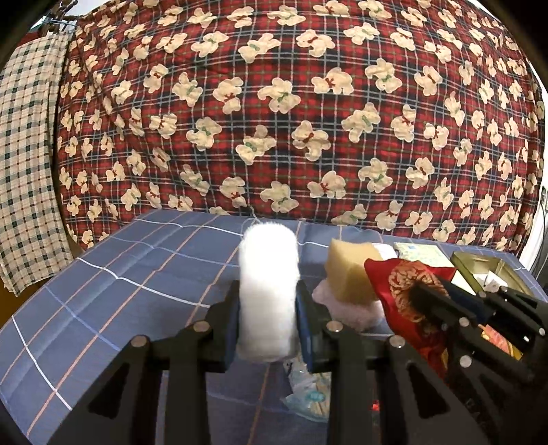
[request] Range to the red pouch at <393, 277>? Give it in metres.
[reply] 0.127 m
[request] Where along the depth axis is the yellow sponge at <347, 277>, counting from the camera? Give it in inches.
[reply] 7.0 in
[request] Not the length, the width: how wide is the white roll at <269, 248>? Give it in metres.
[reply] 0.028 m
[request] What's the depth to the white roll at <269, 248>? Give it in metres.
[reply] 0.115 m
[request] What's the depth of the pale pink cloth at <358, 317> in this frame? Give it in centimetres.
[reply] 18.2 cm
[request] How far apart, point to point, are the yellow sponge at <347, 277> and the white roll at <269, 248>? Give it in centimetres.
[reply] 10.1 cm
